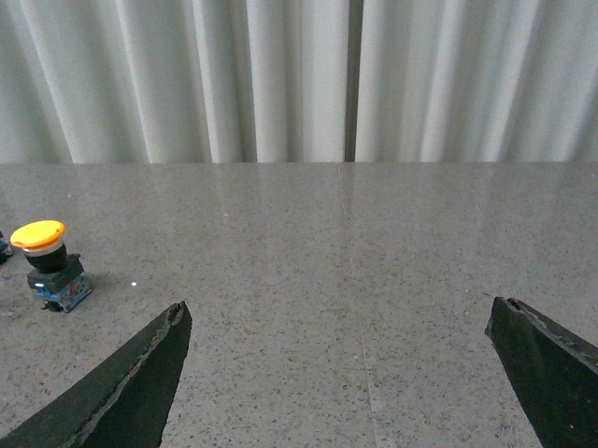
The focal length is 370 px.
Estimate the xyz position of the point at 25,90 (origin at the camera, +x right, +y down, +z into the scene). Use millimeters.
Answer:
(-494, -250, 665)

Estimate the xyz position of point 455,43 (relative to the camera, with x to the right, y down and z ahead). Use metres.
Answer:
(0.244, -0.290, 0.577)

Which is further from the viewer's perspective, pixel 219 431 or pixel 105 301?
pixel 105 301

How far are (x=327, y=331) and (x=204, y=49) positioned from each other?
49.8 centimetres

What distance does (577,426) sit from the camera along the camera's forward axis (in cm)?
7.3

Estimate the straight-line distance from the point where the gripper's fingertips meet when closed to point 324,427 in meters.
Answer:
0.18

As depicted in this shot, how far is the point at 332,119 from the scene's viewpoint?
0.65 metres

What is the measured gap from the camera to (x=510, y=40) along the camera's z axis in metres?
0.58

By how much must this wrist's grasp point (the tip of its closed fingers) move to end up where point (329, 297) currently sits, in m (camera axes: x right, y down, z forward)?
(0.020, 0.043, 0.251)

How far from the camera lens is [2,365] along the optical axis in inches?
11.23

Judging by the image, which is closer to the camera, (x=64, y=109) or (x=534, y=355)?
(x=534, y=355)

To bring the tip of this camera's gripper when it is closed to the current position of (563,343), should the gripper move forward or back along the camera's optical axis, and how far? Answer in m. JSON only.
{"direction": "back", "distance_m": 0.023}

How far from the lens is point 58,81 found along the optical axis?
0.62 m

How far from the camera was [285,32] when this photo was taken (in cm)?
59.6

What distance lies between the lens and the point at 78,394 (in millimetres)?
66

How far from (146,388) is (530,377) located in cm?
8.5

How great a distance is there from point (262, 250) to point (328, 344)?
0.506 feet

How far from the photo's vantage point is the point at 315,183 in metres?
0.58

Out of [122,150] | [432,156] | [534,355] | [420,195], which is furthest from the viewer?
[122,150]

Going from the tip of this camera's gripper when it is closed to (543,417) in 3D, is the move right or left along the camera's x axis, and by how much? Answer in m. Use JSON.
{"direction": "right", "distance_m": 0.047}

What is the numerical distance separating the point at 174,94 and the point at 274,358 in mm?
537

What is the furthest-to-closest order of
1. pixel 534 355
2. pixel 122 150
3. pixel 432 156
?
1. pixel 122 150
2. pixel 432 156
3. pixel 534 355

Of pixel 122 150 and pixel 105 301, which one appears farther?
pixel 122 150

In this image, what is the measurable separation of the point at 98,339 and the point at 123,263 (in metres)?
0.11

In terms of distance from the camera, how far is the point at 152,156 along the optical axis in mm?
681

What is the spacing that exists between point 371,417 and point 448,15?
57.6 centimetres

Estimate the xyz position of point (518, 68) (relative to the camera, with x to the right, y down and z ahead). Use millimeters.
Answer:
(353, -258, 594)
